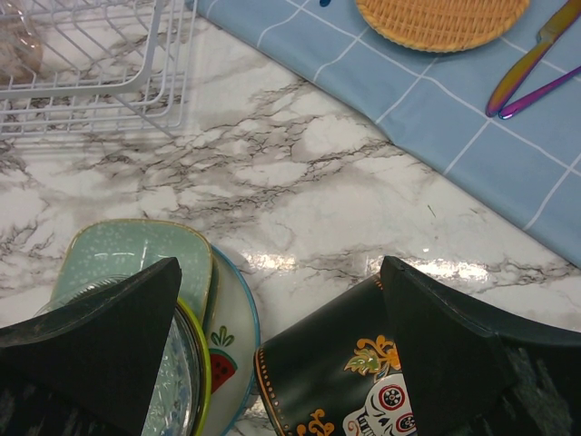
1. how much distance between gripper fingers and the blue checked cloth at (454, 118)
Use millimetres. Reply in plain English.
Straight-line range from the fingertips to the blue checked cloth: 281 millimetres.
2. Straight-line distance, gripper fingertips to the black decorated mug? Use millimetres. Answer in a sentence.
Right now, the black decorated mug is 105 millimetres from the gripper tips.
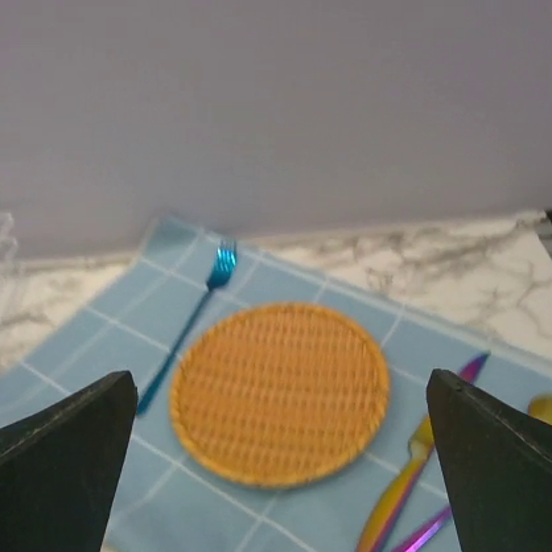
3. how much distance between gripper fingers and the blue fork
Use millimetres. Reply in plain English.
Straight-line range from the fingertips to the blue fork: 366 millimetres.
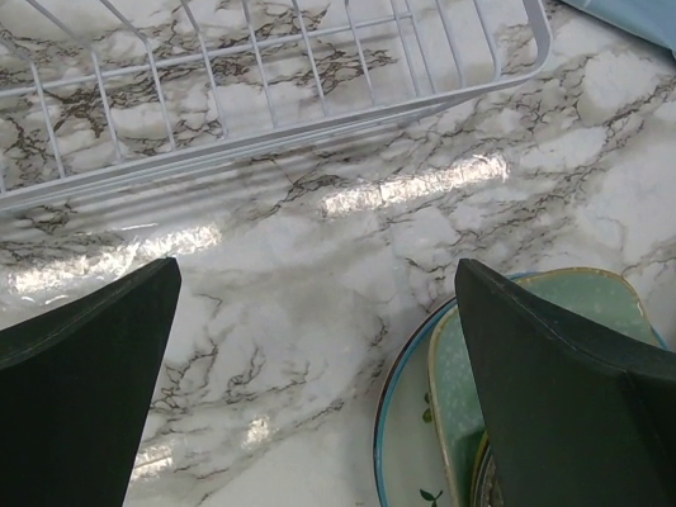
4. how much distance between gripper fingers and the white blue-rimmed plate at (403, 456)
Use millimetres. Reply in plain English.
Straight-line range from the fingertips to the white blue-rimmed plate at (403, 456): 188 millimetres.
